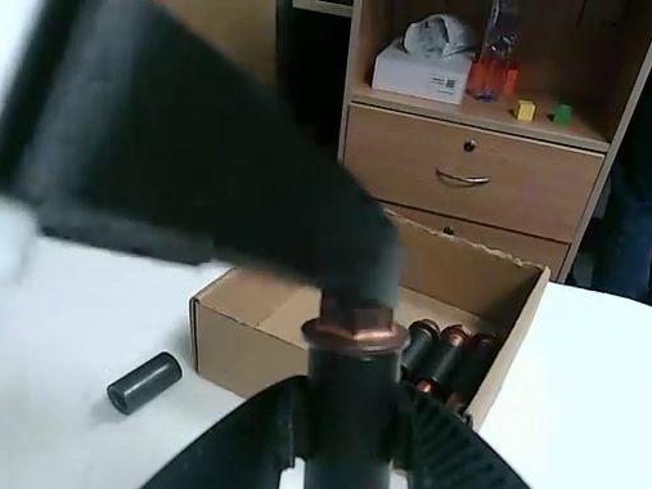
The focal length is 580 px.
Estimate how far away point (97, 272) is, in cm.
38.7
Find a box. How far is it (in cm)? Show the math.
Position in the image: (427, 77)
Opposite edges: (376, 63), (466, 79)
Span in pixels = √((466 - 376)² + (79 - 63)²) = 91 px
Actual span ≈ 18.1 cm
Distance = focal length · actual span / span in pixels = 580 · 18.1 / 91 = 115.4 cm
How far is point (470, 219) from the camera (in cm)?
120.7
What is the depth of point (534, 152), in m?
1.084
